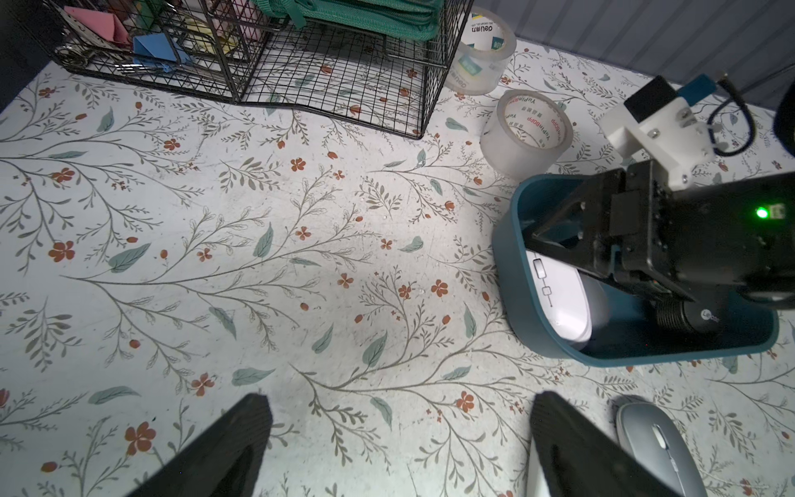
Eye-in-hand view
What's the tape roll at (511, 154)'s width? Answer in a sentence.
That'd be about 89 mm.

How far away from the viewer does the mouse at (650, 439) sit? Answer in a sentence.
I'd say 234 mm.

